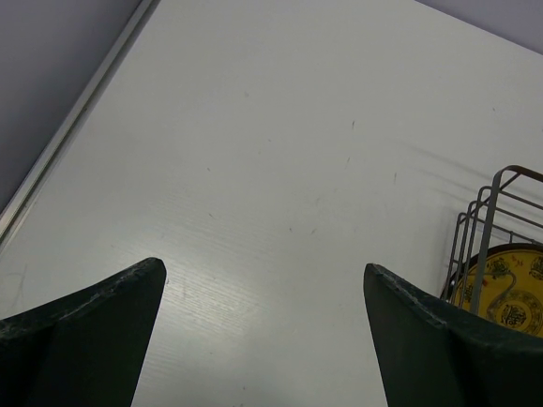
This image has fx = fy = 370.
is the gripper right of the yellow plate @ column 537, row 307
No.
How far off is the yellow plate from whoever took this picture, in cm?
34.4 cm.
